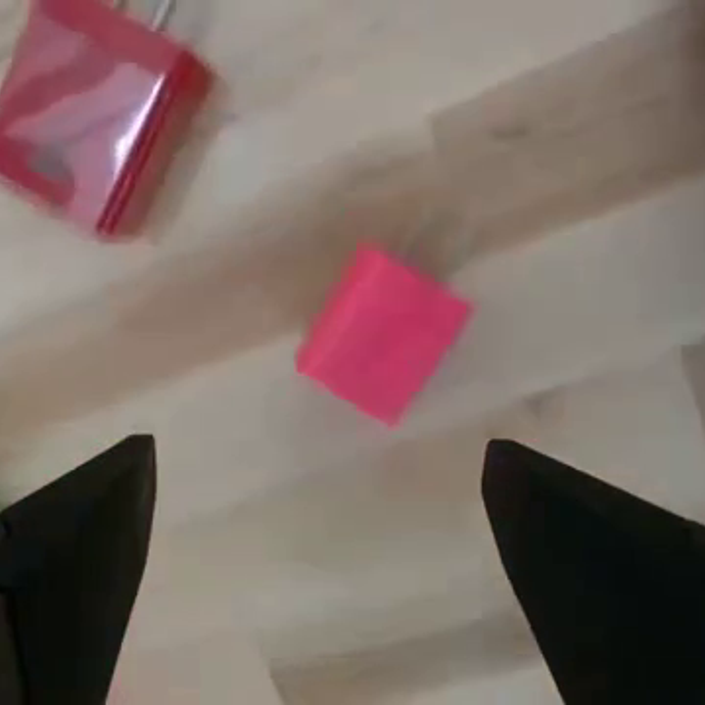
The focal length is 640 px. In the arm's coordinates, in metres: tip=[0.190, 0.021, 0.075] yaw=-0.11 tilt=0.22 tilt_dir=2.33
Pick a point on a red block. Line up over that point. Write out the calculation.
Red block: at (380, 335)
Where the gripper would land: (344, 376)
Offset right in the image ~ 0.009 m
Offset up in the image ~ 0.011 m
Image right, in the arm's axes = (cos(yaw), sin(yaw)) = (cos(-0.11), sin(-0.11)) = (0.994, -0.110)
Image up, in the arm's axes = (-sin(yaw), cos(yaw)) = (0.110, 0.994)
Move = offset right * image right + offset up * image up = 0.009 * (0.994, -0.110) + 0.011 * (0.110, 0.994) = (0.010, 0.010) m
Target = tip + move = (0.190, 0.021) + (0.010, 0.010) = (0.200, 0.031) m
Distance to move = sqrt(0.010**2 + 0.010**2) = 0.014 m
Lined up to begin with (within 0.02 m)? 0.014 < 0.02, so yes
